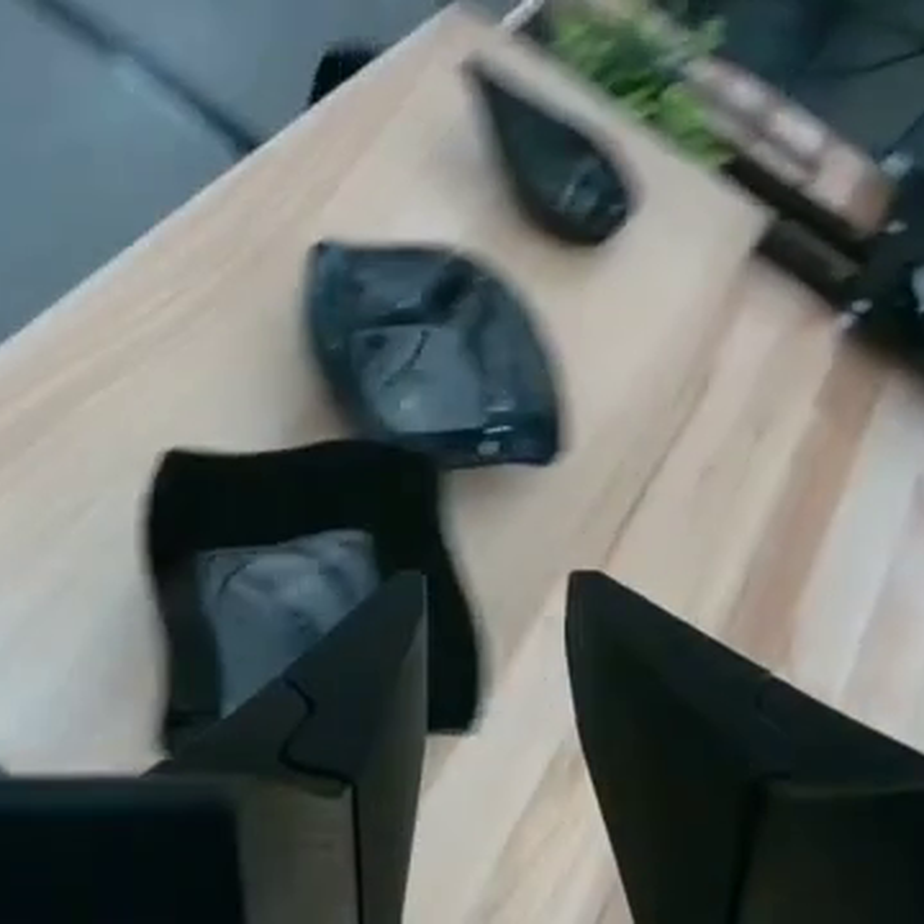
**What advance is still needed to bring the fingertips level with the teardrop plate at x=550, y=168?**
27.7 centimeters ahead.

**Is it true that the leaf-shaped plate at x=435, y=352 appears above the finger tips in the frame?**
Yes.

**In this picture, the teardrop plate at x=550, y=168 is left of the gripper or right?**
The answer is right.

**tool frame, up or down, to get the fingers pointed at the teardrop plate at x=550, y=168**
The gripper should go up.

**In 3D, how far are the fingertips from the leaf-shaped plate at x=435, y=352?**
About 18.9 centimeters straight-line.

